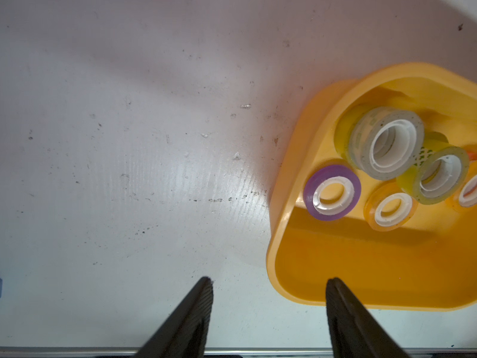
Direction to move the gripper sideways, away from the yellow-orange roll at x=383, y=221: left.
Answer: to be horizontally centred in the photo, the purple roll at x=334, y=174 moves left.
